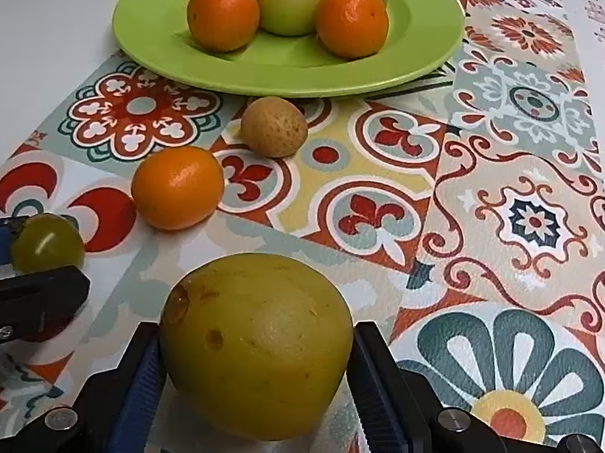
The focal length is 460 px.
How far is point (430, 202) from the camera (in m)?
0.181
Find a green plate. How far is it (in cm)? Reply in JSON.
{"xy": [268, 67], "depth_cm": 22.0}
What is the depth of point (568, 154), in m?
0.196
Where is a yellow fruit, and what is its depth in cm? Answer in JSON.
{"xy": [256, 333], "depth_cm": 9.3}
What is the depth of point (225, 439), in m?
0.128
